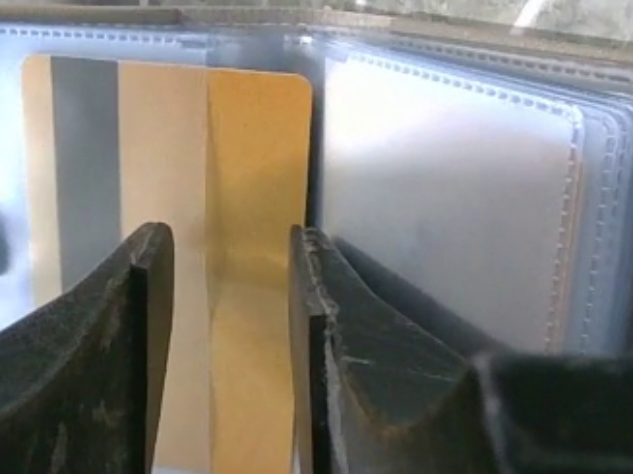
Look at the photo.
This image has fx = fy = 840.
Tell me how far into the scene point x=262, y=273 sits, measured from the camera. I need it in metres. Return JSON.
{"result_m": 0.155}
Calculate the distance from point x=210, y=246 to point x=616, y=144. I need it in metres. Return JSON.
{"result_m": 0.079}
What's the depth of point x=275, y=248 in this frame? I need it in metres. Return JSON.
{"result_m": 0.153}
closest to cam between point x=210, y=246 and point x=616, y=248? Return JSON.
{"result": "point x=616, y=248"}
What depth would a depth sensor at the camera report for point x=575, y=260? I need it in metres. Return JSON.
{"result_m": 0.106}
